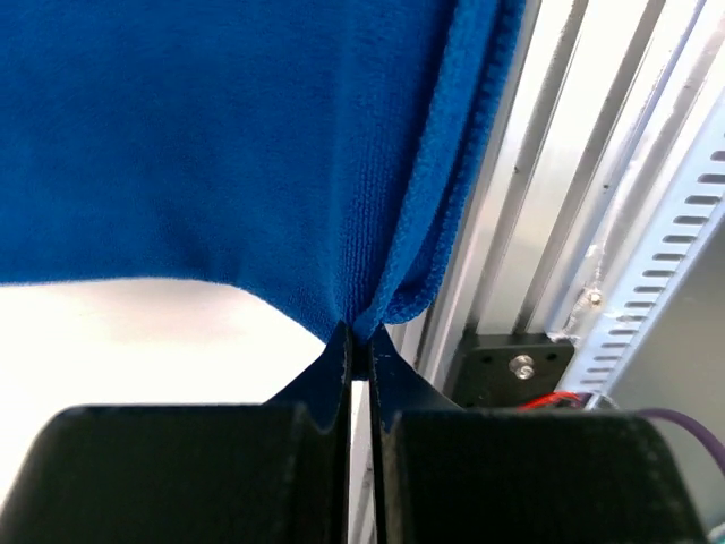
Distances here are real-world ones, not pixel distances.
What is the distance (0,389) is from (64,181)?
0.135 metres

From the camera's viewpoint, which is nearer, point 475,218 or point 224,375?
point 475,218

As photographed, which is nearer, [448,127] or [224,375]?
[448,127]

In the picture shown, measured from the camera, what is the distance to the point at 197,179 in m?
0.173

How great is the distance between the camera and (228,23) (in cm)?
14.3

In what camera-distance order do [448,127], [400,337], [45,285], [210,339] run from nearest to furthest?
[448,127]
[45,285]
[210,339]
[400,337]

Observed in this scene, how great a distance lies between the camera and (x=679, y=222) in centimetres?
22.3

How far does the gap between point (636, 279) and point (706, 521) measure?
41.1 cm

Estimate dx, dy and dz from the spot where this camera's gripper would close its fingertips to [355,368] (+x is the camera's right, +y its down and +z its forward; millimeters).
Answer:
(-1, 4, -48)

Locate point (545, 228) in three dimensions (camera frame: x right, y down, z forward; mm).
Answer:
(87, -23, 215)

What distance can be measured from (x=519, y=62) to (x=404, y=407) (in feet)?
0.482

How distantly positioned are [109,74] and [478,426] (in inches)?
6.71

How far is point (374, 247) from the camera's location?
14.2 cm

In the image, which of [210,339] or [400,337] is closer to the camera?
[210,339]

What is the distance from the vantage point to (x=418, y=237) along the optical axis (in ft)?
0.461

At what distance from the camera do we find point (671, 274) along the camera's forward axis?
24.4 centimetres

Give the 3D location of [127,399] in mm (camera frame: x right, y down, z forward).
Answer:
(-133, 69, 244)

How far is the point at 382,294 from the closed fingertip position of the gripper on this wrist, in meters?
0.018

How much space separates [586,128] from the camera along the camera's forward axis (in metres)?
0.187

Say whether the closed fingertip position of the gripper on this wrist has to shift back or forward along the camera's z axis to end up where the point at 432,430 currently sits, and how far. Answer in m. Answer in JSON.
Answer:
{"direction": "back", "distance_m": 0.115}

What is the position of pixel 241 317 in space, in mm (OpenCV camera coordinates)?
(-62, 21, 221)

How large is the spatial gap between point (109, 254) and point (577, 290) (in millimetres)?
230

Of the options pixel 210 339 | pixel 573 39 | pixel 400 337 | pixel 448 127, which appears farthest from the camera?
pixel 400 337

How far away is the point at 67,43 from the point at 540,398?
296 mm

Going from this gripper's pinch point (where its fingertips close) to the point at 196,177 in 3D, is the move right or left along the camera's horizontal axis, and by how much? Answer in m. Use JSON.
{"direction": "left", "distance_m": 0.065}

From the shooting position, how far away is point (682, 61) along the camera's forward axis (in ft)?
0.576

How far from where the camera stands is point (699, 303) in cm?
26.2
